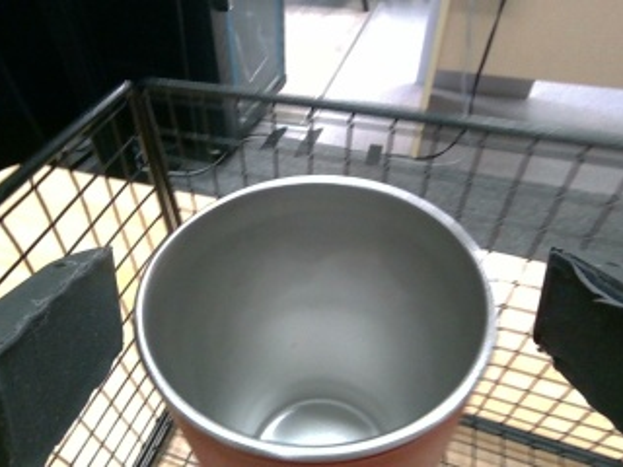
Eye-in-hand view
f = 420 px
- Find a steel tumbler. Give the pixel, then the depth in centimetres.
- (314,312), 16.1 cm
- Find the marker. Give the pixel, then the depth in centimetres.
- not in the image
- is the point at (345,290) more distant from the lens than the point at (522,59)
- no
